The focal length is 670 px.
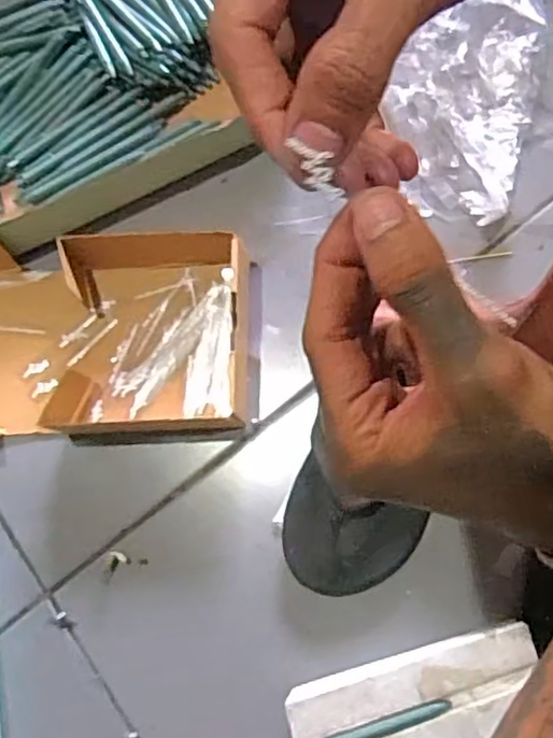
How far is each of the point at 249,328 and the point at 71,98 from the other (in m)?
0.29

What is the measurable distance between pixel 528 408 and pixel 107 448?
46.1 cm

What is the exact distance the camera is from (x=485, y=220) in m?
0.57

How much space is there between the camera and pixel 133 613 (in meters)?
0.57

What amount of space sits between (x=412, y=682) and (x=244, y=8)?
43.3 cm

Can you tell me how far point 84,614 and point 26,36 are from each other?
537 mm

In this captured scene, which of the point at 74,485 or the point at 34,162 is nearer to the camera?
the point at 74,485

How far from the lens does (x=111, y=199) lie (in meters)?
0.63

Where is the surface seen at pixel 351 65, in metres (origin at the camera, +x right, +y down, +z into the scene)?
(0.022, -0.084, 0.179)

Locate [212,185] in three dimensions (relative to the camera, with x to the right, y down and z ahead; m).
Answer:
(-0.055, -0.177, 0.645)

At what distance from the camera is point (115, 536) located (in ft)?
1.86

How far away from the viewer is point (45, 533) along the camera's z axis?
584mm

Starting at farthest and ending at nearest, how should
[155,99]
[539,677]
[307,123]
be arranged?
[155,99] > [539,677] > [307,123]

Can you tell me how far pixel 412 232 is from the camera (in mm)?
196

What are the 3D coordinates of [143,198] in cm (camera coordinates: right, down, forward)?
(-11.7, -16.1, 64.0)

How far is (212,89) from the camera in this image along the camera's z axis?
0.66m

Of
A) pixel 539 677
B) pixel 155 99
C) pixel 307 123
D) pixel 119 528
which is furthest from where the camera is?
pixel 155 99

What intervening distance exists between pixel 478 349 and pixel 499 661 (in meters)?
0.35

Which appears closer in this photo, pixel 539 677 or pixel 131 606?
pixel 539 677

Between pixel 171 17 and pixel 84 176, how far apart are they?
0.17 metres

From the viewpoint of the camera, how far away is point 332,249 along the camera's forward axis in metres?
0.21

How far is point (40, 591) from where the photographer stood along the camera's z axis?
56.9 cm
